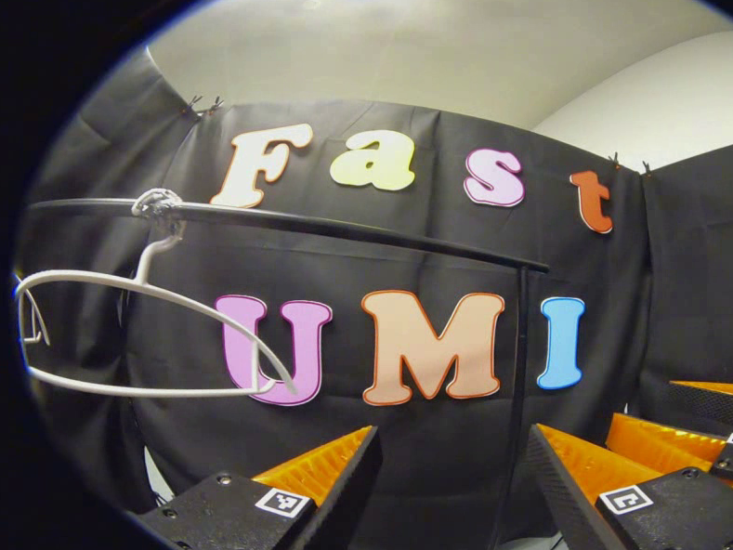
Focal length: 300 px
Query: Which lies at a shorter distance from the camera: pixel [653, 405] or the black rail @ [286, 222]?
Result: Pretty sure it's the black rail @ [286, 222].
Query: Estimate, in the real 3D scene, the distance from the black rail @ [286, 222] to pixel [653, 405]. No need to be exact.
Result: That's roughly 995 millimetres.
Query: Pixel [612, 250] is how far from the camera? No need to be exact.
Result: Roughly 681 millimetres.
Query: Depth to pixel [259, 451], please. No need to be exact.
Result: 573 millimetres or so.
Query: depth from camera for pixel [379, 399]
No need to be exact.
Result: Its depth is about 589 millimetres.
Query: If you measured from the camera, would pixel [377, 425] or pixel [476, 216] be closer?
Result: Pixel [377, 425] is closer.
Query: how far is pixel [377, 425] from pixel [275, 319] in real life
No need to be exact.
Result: Somewhere around 347 millimetres.
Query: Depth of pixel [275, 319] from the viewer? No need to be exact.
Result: It's 648 millimetres away.
